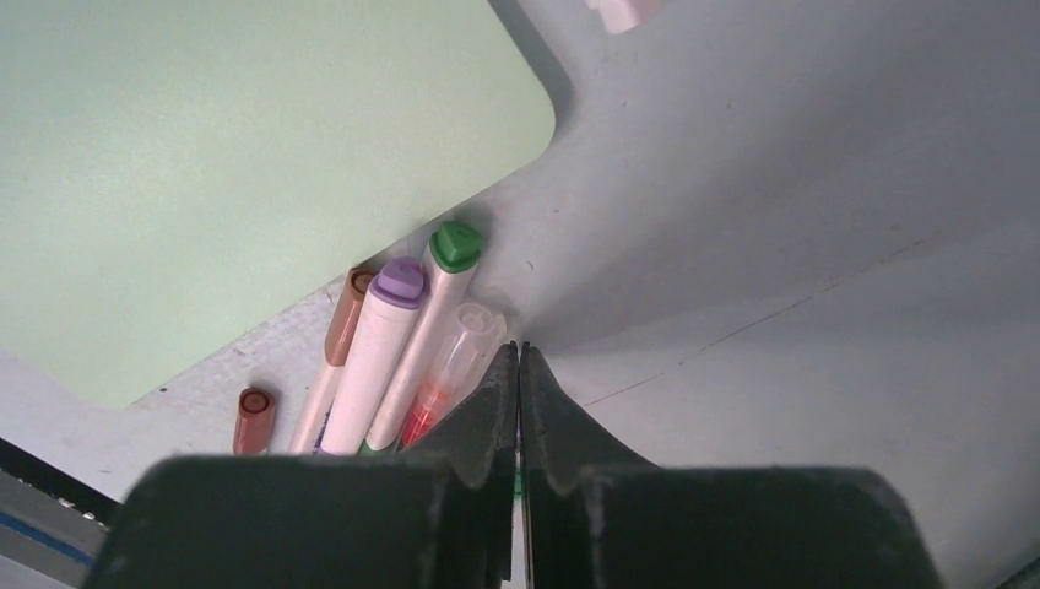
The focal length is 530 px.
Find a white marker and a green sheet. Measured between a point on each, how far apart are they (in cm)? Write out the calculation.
White marker: pixel (395, 288), depth ≈ 12.4 cm
Green sheet: pixel (239, 138), depth ≈ 12.2 cm
Gap across the image ≈ 5.0 cm
Depth gap = 12.4 − 12.2 = 0.2 cm
Distance = √(gap across the image² + depth gap²) = √(5.0² + 0.2²) = 5.0 cm
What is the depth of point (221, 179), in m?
0.130
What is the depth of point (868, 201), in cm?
11.0
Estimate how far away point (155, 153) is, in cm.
12.8
